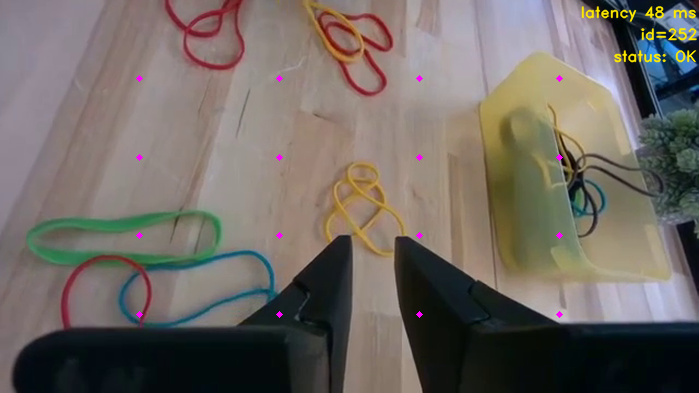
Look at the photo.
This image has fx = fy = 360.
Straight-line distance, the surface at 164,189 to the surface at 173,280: five centimetres.
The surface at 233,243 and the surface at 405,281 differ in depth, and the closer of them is the surface at 405,281.
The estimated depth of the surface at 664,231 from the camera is forty-five centimetres.
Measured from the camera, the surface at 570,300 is thirty-one centimetres away.
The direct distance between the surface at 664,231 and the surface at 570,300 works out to twenty-five centimetres.
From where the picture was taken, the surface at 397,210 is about twenty-five centimetres away.
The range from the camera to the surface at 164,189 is eighteen centimetres.
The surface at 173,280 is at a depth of seventeen centimetres.
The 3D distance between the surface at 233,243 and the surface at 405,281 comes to twelve centimetres.
